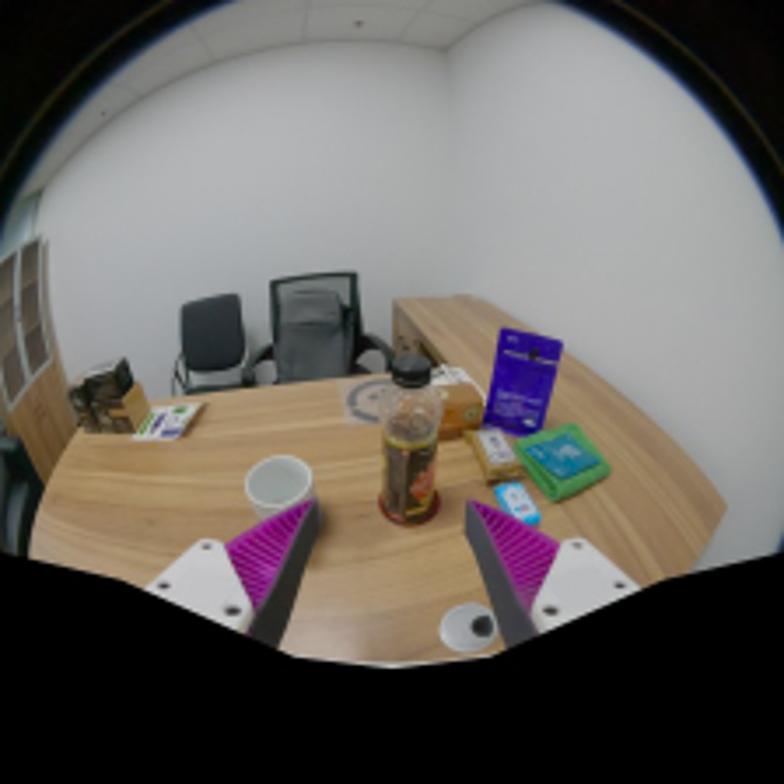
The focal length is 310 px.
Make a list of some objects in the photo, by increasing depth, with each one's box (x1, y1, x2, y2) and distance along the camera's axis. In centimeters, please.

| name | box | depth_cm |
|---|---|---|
| clear bottle | [378, 354, 444, 525] | 31.0 |
| white cup | [245, 455, 315, 522] | 38.9 |
| blue small packet | [494, 483, 539, 525] | 40.4 |
| blue small packet | [525, 434, 598, 480] | 45.7 |
| brown cardboard box | [438, 385, 483, 441] | 52.7 |
| purple pouch | [483, 329, 564, 438] | 52.8 |
| black office chair | [245, 273, 392, 385] | 122.9 |
| black office chair | [172, 294, 256, 396] | 135.4 |

